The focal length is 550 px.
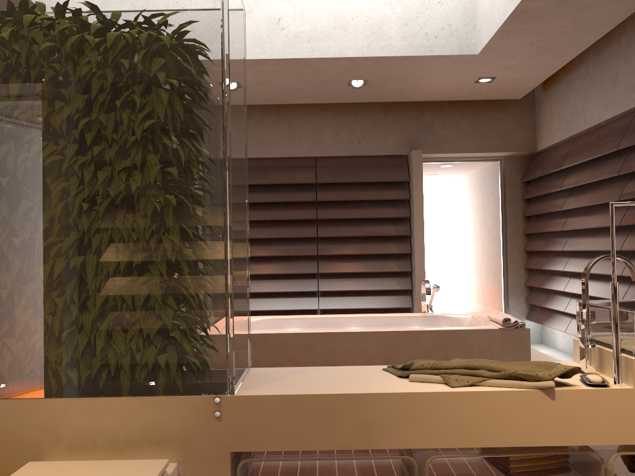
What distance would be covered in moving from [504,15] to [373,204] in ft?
8.30

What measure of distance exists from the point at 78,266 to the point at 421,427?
1019 mm

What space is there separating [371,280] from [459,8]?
2748 millimetres

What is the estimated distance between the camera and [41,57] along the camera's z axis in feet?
4.92

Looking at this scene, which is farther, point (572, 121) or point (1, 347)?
point (572, 121)

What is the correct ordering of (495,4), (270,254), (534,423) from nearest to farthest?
(534,423), (495,4), (270,254)

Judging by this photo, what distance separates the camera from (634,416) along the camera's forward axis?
1.47m

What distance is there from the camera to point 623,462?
170 centimetres

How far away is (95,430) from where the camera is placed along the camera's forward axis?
1.48 m

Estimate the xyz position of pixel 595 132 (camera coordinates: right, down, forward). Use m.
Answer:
(2.38, -0.91, 4.72)

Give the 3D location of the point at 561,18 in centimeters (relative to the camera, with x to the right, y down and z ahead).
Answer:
(162, -145, 365)

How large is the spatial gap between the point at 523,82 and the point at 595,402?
4192mm

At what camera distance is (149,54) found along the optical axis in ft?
4.92

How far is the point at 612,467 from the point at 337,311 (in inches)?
173

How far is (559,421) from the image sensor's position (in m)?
1.47

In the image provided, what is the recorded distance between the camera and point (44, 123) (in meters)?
1.50

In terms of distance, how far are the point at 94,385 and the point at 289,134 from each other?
4.64 metres

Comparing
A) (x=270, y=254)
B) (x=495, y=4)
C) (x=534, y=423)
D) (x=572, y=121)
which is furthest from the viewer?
(x=270, y=254)

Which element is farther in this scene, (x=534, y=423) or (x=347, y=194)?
(x=347, y=194)

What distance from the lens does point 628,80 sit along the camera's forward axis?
409cm

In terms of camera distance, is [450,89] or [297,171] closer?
[450,89]

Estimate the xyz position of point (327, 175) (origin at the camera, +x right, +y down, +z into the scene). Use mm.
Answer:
(102, -665, 5809)

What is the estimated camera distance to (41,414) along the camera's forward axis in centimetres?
148
